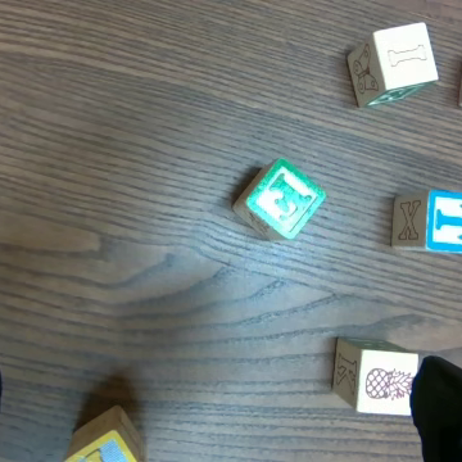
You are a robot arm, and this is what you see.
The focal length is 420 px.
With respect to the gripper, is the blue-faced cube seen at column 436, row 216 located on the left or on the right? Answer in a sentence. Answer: To center on the blue-faced cube seen at column 436, row 216, the arm must translate right.
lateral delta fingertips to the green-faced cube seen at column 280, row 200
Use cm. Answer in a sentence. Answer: The horizontal offset in the image from the tool tip to the green-faced cube seen at column 280, row 200 is 4.3 centimeters right.
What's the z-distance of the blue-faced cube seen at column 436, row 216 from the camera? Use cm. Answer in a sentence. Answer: The range from the camera to the blue-faced cube seen at column 436, row 216 is 21.0 centimeters.
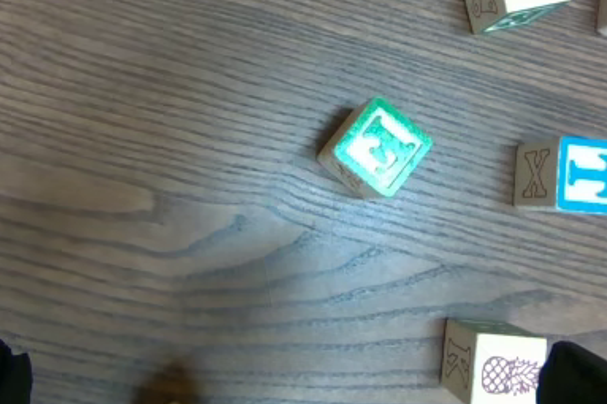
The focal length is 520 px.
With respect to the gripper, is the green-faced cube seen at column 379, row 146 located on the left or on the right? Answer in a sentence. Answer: To center on the green-faced cube seen at column 379, row 146, the arm must translate right.
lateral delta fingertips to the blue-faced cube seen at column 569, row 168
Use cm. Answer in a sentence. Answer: The horizontal offset in the image from the tool tip to the blue-faced cube seen at column 569, row 168 is 12.5 centimeters right.
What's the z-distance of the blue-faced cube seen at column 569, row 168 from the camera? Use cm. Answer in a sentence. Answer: The range from the camera to the blue-faced cube seen at column 569, row 168 is 21.0 centimeters.
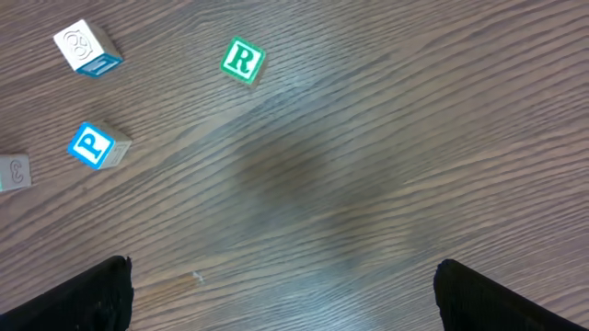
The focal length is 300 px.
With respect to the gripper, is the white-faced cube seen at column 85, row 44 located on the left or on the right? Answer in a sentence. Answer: To center on the white-faced cube seen at column 85, row 44, the arm must translate left.
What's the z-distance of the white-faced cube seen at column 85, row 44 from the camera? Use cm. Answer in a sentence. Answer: The range from the camera to the white-faced cube seen at column 85, row 44 is 23.2 centimeters.
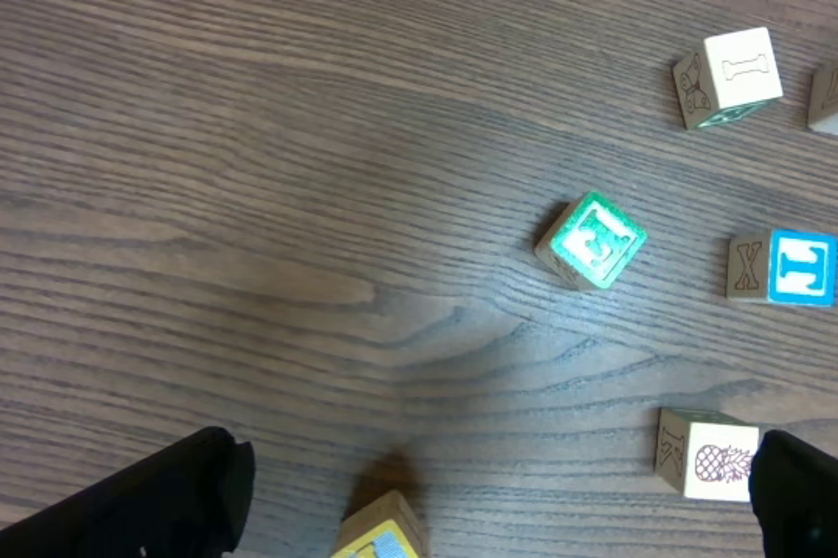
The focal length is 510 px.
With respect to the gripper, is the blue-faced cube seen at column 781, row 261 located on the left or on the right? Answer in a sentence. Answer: To center on the blue-faced cube seen at column 781, row 261, the arm must translate right.
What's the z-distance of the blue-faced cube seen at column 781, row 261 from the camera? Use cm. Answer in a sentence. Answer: The range from the camera to the blue-faced cube seen at column 781, row 261 is 21.0 centimeters.
